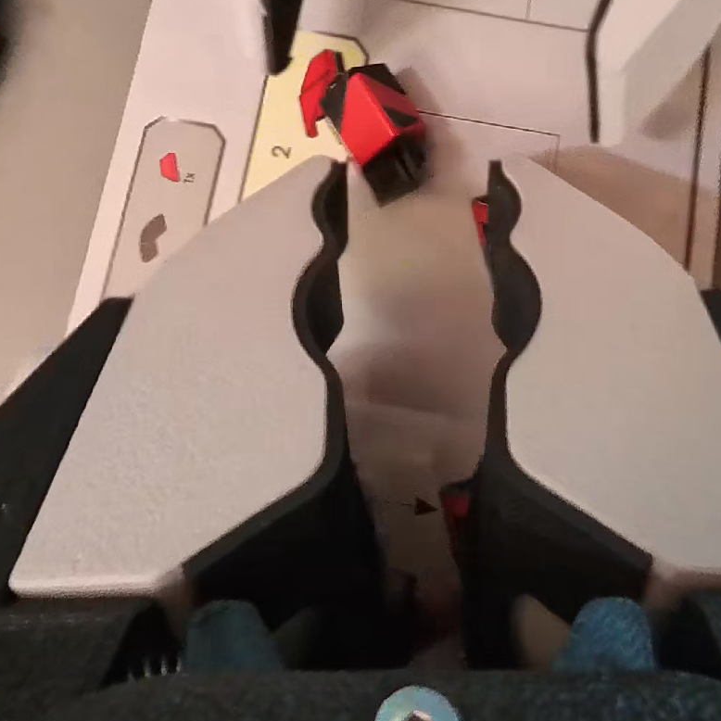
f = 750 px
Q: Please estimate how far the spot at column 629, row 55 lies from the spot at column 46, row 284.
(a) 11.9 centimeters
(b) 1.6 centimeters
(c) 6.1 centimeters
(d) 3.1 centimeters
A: a
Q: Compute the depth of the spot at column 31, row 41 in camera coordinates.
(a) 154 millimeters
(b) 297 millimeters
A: a
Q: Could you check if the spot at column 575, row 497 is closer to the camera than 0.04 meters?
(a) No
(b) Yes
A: a
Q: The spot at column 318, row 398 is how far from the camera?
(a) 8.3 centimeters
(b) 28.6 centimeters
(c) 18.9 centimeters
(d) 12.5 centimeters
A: a
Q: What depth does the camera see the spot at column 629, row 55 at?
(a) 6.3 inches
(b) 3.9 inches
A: b
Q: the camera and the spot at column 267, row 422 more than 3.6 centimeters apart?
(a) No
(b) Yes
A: b
